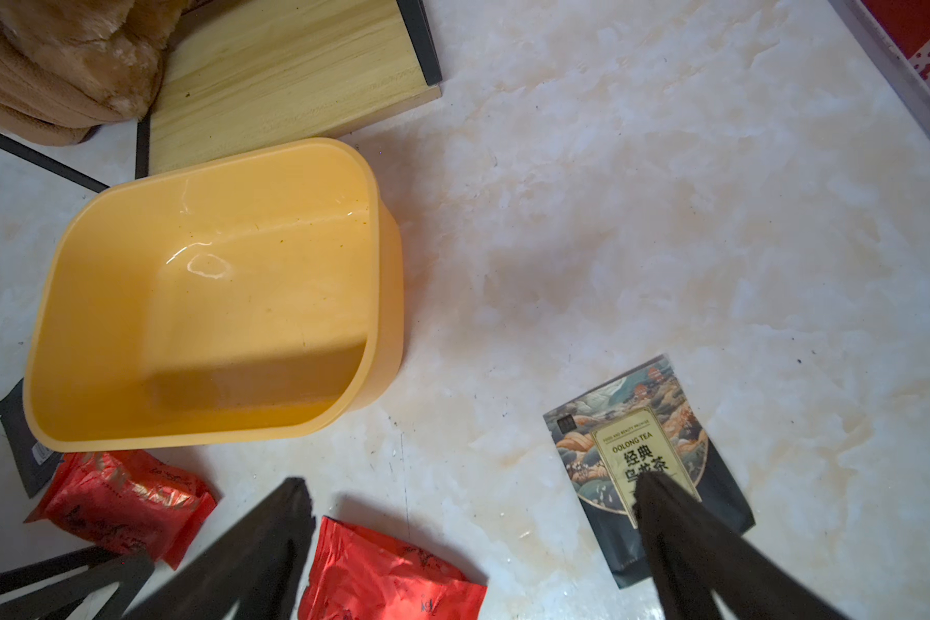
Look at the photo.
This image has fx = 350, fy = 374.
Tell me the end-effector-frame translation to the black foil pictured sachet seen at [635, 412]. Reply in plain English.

The fingertips will meet the black foil pictured sachet seen at [635, 412] after a gripper-frame move of 9.6 centimeters to the right, 5.6 centimeters down and 9.6 centimeters forward.

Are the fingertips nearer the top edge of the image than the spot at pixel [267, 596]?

Yes.

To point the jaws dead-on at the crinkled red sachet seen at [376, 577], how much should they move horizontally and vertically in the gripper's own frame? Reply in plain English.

Roughly 5.5 centimeters to the left and 13.4 centimeters down.

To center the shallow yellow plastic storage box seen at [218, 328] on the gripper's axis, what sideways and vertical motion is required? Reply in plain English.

In the gripper's own frame, pointing the fingers straight at the shallow yellow plastic storage box seen at [218, 328] calls for a shift of 20.6 centimeters to the left and 5.2 centimeters down.

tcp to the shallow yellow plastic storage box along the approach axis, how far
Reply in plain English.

About 18.0 centimeters.

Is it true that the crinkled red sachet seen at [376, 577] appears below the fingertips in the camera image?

Yes.

